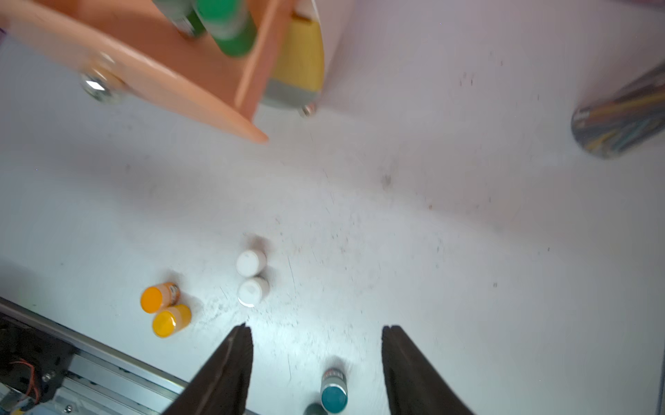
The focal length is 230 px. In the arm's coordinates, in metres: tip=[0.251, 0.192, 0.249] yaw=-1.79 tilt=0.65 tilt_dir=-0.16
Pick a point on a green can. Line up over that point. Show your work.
Green can: pixel (225, 16)
Going straight down, the gripper lands at: (330, 278)
Offset right in the picture ≈ -0.068 m
Offset up in the picture ≈ 0.178 m
Picture right, in the arm's axes = (cos(yaw), sin(yaw)) = (cos(-1.79), sin(-1.79)) = (-0.217, -0.976)
Picture up, in the arm's axes = (-sin(yaw), cos(yaw)) = (0.976, -0.217)
Move = offset right × picture right + offset up × picture up = -0.068 × (-0.217, -0.976) + 0.178 × (0.976, -0.217) = (0.188, 0.028) m
New position = tip + move = (0.251, 0.192) + (0.188, 0.028) = (0.439, 0.220) m
Distance to move = √(0.188² + 0.028²) = 0.190 m
Lined up already (within 0.02 m)? 0.190 ≥ 0.02, so no
